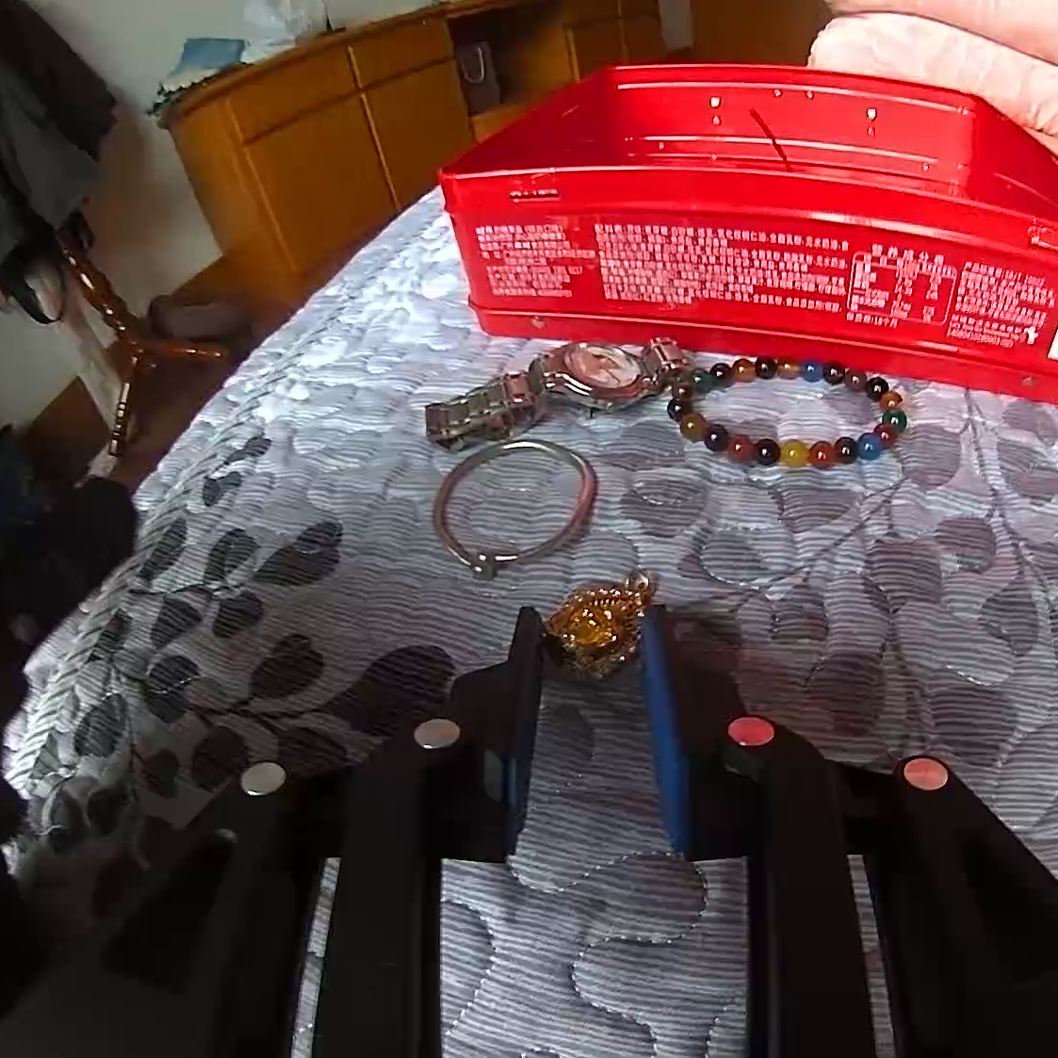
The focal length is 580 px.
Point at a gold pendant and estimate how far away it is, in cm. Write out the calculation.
Location: (596, 630)
Edges: (593, 585), (618, 670)
Span in the image = √((618 - 593)² + (670 - 585)²) = 89 px
True span ≈ 2.1 cm
Depth = focal length × true span / span in the image = 580 × 2.1 / 89 = 13.7 cm
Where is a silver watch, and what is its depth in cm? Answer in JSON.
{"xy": [554, 390], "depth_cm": 17.4}
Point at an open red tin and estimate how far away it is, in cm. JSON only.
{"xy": [780, 277], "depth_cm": 16.6}
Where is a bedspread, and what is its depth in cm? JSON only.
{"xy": [1016, 588], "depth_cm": 12.0}
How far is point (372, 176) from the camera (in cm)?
141.1
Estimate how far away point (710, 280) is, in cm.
17.5
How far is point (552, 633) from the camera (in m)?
0.13
